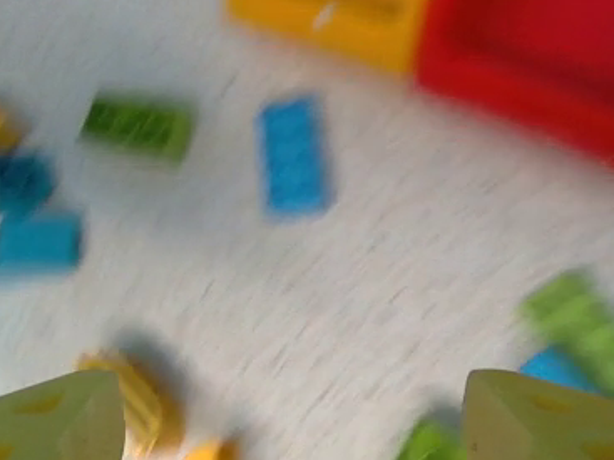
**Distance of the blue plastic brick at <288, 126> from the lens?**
The blue plastic brick at <288, 126> appears at a camera distance of 36cm.

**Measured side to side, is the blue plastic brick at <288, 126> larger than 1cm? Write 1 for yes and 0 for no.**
1

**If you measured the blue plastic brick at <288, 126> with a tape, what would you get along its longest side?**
In the real world, the longest dimension of the blue plastic brick at <288, 126> is about 7cm.

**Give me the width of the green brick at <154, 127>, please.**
The green brick at <154, 127> measures 3cm across.

